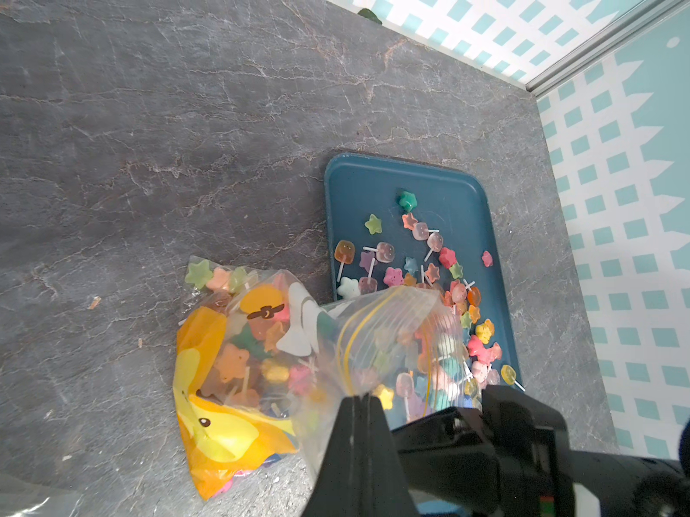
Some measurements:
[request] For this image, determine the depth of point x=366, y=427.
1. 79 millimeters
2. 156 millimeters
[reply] 1.
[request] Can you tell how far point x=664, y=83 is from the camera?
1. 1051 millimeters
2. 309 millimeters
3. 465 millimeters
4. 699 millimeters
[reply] 3.
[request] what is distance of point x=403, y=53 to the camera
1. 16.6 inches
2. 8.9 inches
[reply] 1.
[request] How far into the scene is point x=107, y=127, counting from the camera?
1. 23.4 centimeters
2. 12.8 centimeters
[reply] 1.
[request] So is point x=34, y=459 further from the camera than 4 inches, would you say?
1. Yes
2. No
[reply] 1.
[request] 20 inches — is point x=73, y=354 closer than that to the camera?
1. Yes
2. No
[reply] 1.
